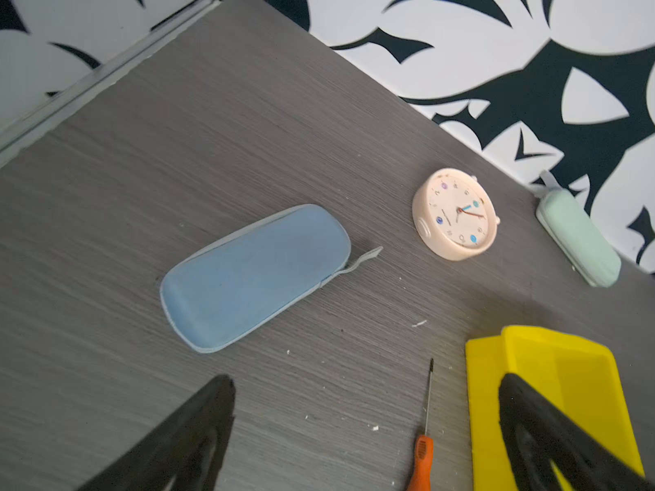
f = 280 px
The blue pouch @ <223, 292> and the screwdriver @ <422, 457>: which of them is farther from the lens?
The screwdriver.

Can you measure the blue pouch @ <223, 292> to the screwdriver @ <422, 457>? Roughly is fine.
25 centimetres.

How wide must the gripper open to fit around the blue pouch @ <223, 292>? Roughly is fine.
9 centimetres.

